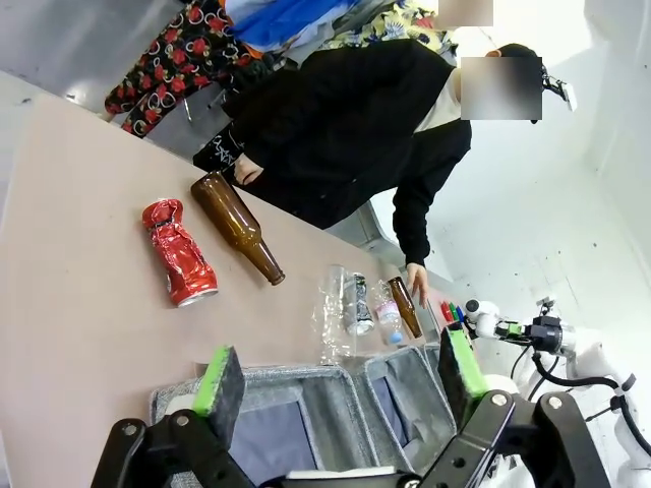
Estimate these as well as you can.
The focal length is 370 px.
- What depth would a depth sensor at the camera report for the spot at (109, 256)?
- 34.5cm
- How far is the red can @ (179, 263) from where the picture was taken?
- 39.4cm
- Taking depth into account, what's the distance between the spot at (109, 256) and the red can @ (179, 263)?
- 8.2cm
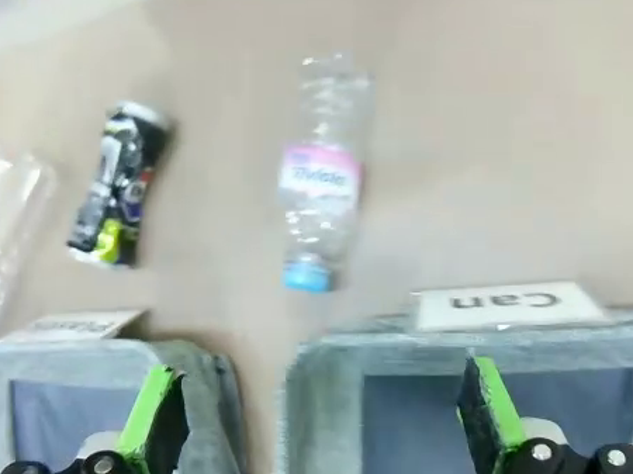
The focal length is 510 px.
- What depth would a depth sensor at the camera report for the spot at (20, 411)?
- 42.1cm
- How far is the spot at (241, 94) from where the picture was taken?
- 41.0cm
- Taking depth into account, what's the distance between the spot at (474, 310) and the spot at (20, 411)?
- 42.5cm
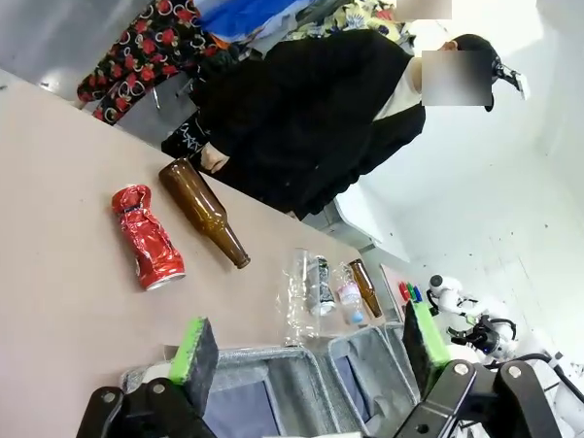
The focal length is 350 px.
- What depth would a depth sensor at the camera report for the red can @ (147, 238)?
- 38.9cm
- How far is the spot at (334, 105) from where the picture was taken?
- 84.9cm
- Taking depth into account, what's the distance between the spot at (334, 105) and the red can @ (147, 238)?
- 61.8cm
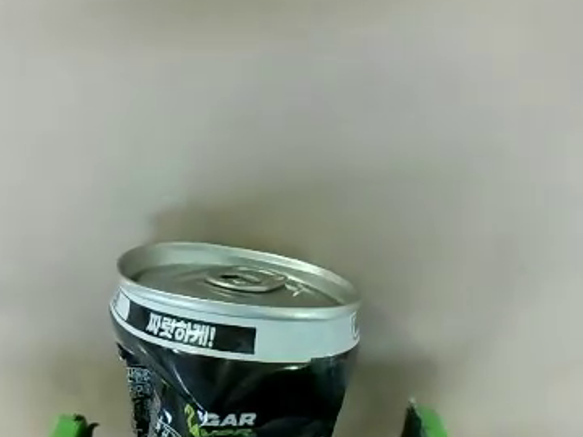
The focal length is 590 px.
- What depth would a depth sensor at the camera report for the spot at (459, 318)?
- 16.4cm
- How far is the spot at (387, 421) from where the picture was taken?
- 16.8cm
- Taking depth into account, what's the distance between the spot at (339, 62) and the spot at (459, 318)?
- 7.9cm
